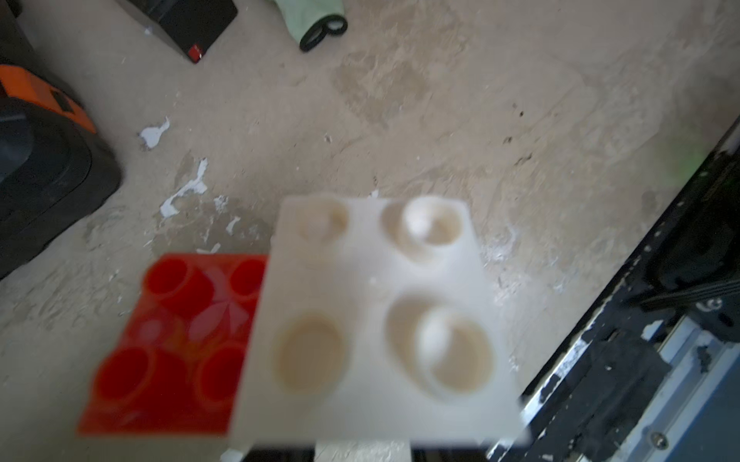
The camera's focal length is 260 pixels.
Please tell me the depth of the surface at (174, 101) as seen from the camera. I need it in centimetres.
25.4
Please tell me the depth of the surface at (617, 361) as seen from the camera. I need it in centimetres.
19.8
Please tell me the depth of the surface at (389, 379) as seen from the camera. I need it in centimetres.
6.5
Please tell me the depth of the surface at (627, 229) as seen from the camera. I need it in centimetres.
21.6
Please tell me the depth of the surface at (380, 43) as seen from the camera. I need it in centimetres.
25.5
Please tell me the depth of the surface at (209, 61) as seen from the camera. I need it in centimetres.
26.0
